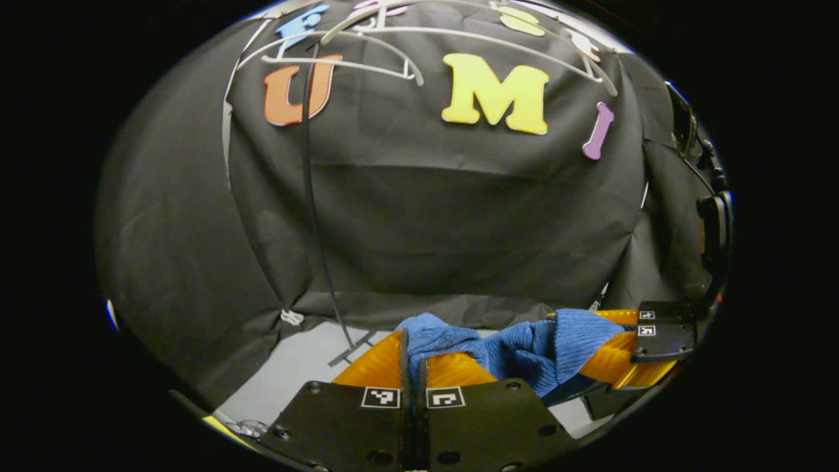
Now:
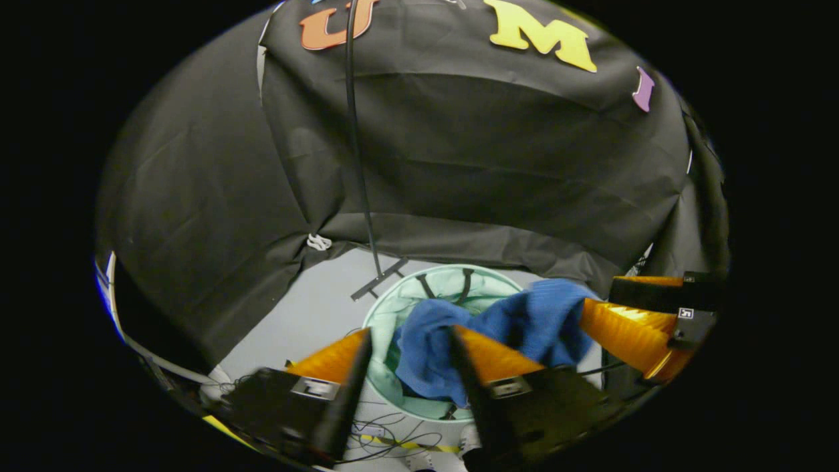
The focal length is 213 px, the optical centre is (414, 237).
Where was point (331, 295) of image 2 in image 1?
[309, 362]
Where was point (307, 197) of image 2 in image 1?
[278, 276]
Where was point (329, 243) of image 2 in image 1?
[301, 318]
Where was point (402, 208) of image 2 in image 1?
[365, 287]
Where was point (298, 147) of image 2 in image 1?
[266, 231]
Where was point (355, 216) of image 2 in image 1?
[323, 295]
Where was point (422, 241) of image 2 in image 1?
[388, 314]
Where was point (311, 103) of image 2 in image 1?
[276, 188]
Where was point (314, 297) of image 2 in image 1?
[294, 365]
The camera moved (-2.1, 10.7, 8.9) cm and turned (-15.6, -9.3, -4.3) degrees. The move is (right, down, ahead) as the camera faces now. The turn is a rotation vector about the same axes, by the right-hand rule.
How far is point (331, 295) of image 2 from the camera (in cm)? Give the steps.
In image 1: (309, 362)
Lens distortion: too large to triangulate
Estimated depth ≈ 81.5 cm
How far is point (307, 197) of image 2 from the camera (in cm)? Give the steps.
In image 1: (278, 276)
Lens distortion: too large to triangulate
Estimated depth ≈ 76.3 cm
